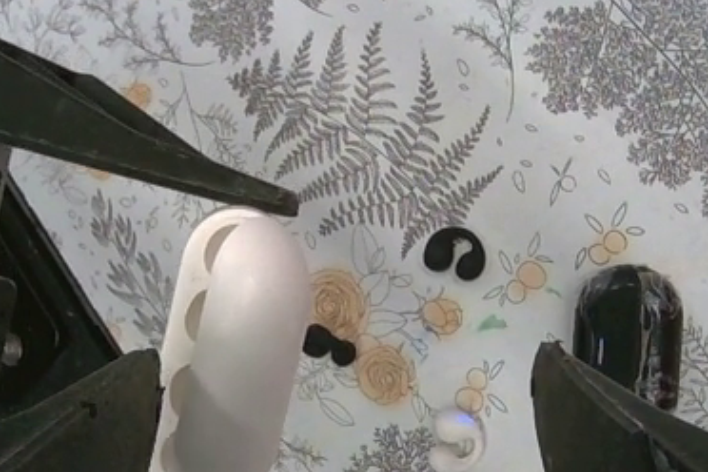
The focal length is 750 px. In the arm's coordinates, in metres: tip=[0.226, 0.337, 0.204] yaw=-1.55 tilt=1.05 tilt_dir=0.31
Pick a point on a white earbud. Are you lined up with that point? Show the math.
White earbud: pixel (459, 432)
Where the gripper would land if lowered straight down: (549, 360)
Error right in the picture ~ -0.037 m
Error up in the picture ~ -0.030 m
Picture right, in the arm's axes = (cos(yaw), sin(yaw)) = (cos(-1.55), sin(-1.55)) = (0.021, -1.000)
Picture up, in the arm's axes = (-sin(yaw), cos(yaw)) = (1.000, 0.021)
Move = error right * picture right + error up * picture up = -0.037 * (0.021, -1.000) + (-0.030) * (1.000, 0.021) = (-0.031, 0.036) m
Target = tip + move = (0.226, 0.337) + (-0.031, 0.036) = (0.195, 0.373) m
Distance to move = sqrt((-0.031)**2 + 0.036**2) = 0.048 m
Lined up (within 0.02 m)? 0.048 >= 0.02, so no
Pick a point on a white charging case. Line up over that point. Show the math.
White charging case: pixel (240, 309)
Where the gripper would land if lowered straight down: (549, 360)
Error right in the picture ~ -0.020 m
Error up in the picture ~ 0.011 m
Picture right, in the arm's axes = (cos(yaw), sin(yaw)) = (cos(-1.55), sin(-1.55)) = (0.021, -1.000)
Picture up, in the arm's axes = (-sin(yaw), cos(yaw)) = (1.000, 0.021)
Move = error right * picture right + error up * picture up = -0.020 * (0.021, -1.000) + 0.011 * (1.000, 0.021) = (0.011, 0.020) m
Target = tip + move = (0.226, 0.337) + (0.011, 0.020) = (0.237, 0.357) m
Distance to move = sqrt(0.011**2 + 0.020**2) = 0.023 m
Lined up already (within 0.02 m)? 0.023 >= 0.02, so no
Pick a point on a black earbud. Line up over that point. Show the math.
Black earbud: pixel (438, 252)
Where the gripper would land if lowered straight down: (549, 360)
Error right in the picture ~ -0.045 m
Error up in the picture ~ 0.047 m
Picture right, in the arm's axes = (cos(yaw), sin(yaw)) = (cos(-1.55), sin(-1.55)) = (0.021, -1.000)
Picture up, in the arm's axes = (-sin(yaw), cos(yaw)) = (1.000, 0.021)
Move = error right * picture right + error up * picture up = -0.045 * (0.021, -1.000) + 0.047 * (1.000, 0.021) = (0.046, 0.046) m
Target = tip + move = (0.226, 0.337) + (0.046, 0.046) = (0.272, 0.383) m
Distance to move = sqrt(0.046**2 + 0.046**2) = 0.065 m
Lined up already (within 0.02 m)? 0.065 >= 0.02, so no
